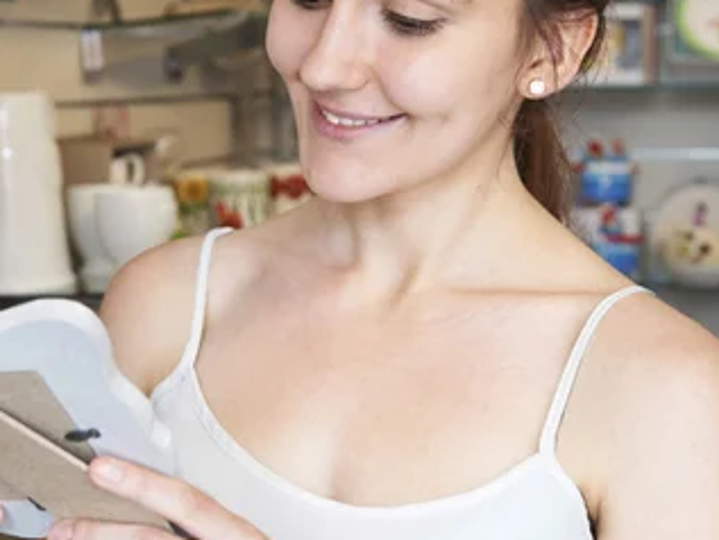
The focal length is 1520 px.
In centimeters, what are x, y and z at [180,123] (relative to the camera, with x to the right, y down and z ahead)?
(-37, -30, 310)

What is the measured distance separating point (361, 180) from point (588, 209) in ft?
7.51

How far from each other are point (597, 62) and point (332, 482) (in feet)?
1.53

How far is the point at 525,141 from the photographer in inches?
55.9

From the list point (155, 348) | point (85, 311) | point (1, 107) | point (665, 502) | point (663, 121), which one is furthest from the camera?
point (663, 121)

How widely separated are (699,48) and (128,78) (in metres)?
1.33

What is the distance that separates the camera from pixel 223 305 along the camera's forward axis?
135 cm

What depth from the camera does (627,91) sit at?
12.0 feet

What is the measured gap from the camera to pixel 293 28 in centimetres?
117

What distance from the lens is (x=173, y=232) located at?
90.7 inches

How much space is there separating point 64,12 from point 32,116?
55cm

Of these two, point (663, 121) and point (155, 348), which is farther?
point (663, 121)

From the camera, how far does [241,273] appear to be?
1365 mm

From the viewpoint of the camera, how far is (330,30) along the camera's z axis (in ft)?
3.69

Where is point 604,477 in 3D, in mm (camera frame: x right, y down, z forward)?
(183, 155, 1155)

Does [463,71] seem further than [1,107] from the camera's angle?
No

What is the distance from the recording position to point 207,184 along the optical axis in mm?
2563

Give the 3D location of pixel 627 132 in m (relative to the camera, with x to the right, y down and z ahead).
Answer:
(0.64, -0.33, 3.67)

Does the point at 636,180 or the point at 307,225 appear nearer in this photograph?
the point at 307,225

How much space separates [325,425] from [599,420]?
0.22 m

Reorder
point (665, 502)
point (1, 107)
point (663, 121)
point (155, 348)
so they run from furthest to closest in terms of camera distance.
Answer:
point (663, 121), point (1, 107), point (155, 348), point (665, 502)

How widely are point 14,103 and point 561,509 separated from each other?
1.18 meters

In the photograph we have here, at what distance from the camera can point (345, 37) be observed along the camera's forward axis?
112 centimetres
